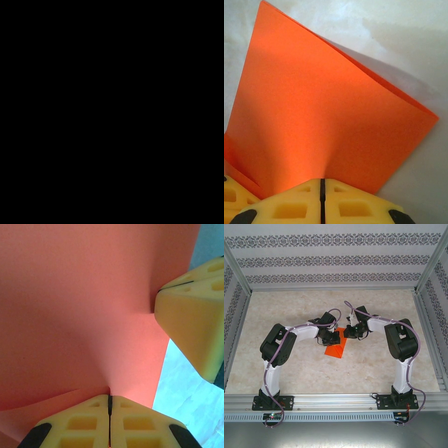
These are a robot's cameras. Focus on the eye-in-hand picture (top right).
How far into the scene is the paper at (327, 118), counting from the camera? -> The paper at (327, 118) sits about 8.7 centimeters away.
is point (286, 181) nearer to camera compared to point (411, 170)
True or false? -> false
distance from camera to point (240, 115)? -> 12.2 centimeters.
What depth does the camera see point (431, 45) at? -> It's roughly 6.3 centimeters from the lens.
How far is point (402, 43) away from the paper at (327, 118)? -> 4.1 centimeters
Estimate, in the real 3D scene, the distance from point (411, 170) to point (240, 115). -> That's roughly 10.4 centimeters.
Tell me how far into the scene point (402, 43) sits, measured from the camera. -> 6.8 centimeters or so.
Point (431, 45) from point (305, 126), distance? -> Approximately 6.1 centimeters.
